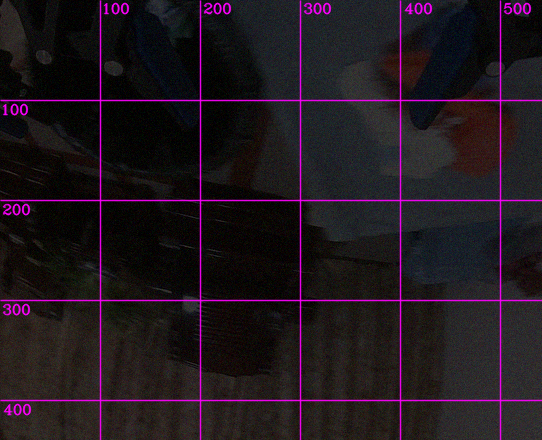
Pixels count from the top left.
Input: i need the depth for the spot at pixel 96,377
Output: 1.54 meters
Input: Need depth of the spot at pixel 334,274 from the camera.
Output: 2.25 meters
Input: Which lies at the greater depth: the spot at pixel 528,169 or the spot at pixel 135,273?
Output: the spot at pixel 135,273
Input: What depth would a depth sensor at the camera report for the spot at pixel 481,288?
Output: 1.76 meters
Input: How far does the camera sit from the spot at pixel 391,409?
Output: 1.80 meters
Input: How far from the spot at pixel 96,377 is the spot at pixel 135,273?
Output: 0.98 meters
